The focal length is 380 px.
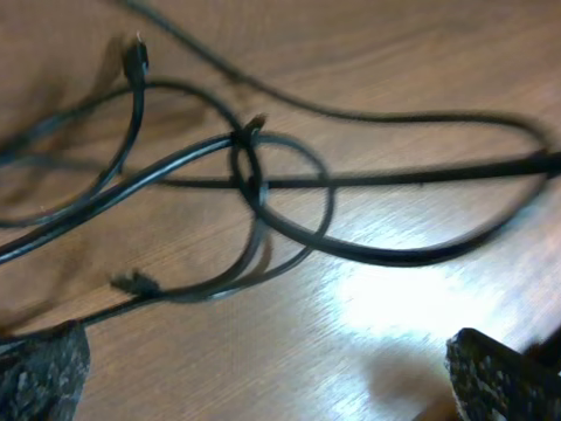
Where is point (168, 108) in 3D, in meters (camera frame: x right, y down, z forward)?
(-0.071, -0.065, 0.242)

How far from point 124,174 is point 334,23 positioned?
0.644ft

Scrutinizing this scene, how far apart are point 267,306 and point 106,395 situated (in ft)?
0.36

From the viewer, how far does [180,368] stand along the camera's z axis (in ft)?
0.78

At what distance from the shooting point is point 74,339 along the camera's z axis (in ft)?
0.28

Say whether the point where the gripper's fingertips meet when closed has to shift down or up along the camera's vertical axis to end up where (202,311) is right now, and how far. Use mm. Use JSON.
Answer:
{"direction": "down", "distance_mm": 32}

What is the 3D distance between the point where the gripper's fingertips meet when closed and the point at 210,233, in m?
0.16

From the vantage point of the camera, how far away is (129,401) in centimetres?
22.5

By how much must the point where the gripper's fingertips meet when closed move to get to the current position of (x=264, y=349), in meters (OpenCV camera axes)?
(-0.009, 0.062, 0.166)

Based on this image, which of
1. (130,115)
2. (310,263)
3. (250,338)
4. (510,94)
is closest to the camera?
(130,115)

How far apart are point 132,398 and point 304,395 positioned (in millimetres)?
117

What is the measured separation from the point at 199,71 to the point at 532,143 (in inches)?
13.39

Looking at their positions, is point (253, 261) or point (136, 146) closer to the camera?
point (136, 146)

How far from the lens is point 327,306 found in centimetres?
28.2

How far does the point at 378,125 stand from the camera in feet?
1.01

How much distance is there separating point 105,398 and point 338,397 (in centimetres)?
16.2

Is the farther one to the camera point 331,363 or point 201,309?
point 331,363

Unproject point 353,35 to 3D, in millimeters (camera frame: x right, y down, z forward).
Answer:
(58, -139, 302)

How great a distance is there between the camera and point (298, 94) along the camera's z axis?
280 millimetres

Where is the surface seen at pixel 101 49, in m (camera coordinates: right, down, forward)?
(-0.109, -0.097, 0.227)

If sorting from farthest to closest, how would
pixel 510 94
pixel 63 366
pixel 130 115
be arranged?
pixel 510 94
pixel 130 115
pixel 63 366

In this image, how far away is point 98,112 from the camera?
22.5 cm

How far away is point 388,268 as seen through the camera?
1.006ft

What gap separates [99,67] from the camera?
0.23m

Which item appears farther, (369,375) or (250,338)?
(369,375)

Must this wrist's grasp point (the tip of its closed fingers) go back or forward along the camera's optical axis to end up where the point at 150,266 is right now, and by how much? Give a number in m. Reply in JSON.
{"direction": "forward", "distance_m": 0.138}

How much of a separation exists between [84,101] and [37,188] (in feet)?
0.19
